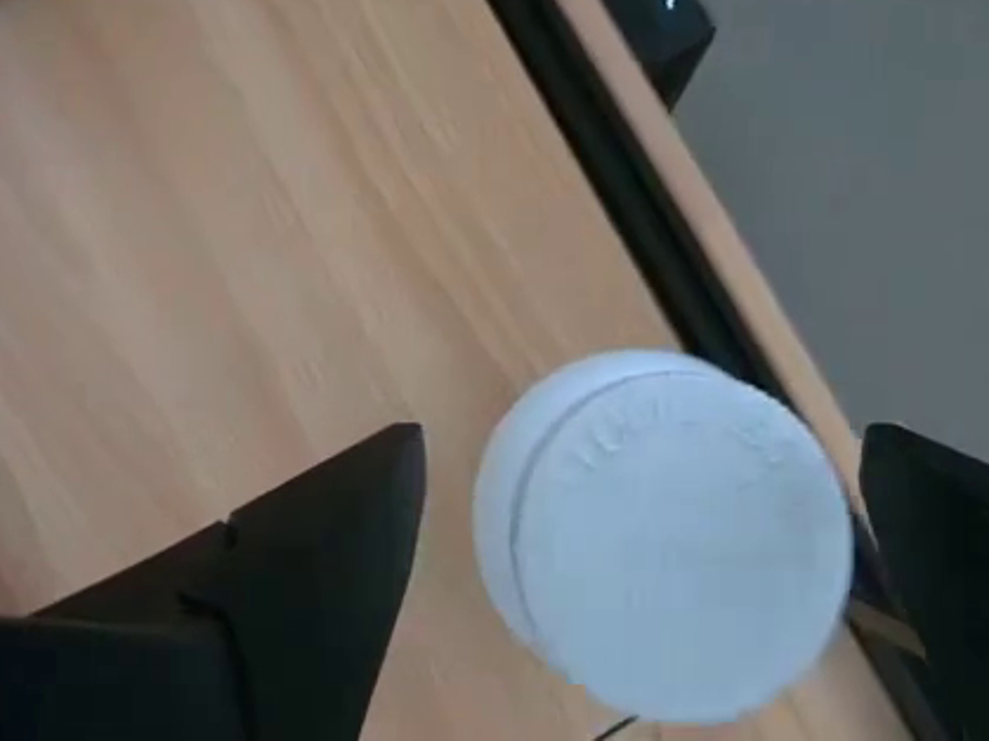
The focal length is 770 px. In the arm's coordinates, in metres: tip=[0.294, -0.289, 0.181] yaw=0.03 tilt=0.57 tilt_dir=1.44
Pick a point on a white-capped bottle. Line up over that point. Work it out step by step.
White-capped bottle: pixel (662, 534)
Going straight down, the gripper lands at: (655, 452)
Offset right in the picture: about 0.001 m
Offset up in the picture: about -0.011 m
Picture right, in the arm's axes = (cos(yaw), sin(yaw)) = (cos(0.03), sin(0.03)) = (1.000, 0.030)
Picture up, in the arm's axes = (-sin(yaw), cos(yaw)) = (-0.030, 1.000)
Move = offset right * picture right + offset up * picture up = 0.001 * (1.000, 0.030) + (-0.011) * (-0.030, 1.000) = (0.001, -0.011) m
Goal = tip + move = (0.294, -0.289) + (0.001, -0.011) = (0.295, -0.300) m
Distance to move = sqrt(0.001^2 + (-0.011)^2) = 0.011 m
Already lined up (within 0.02 m)? 0.011 < 0.02, so yes
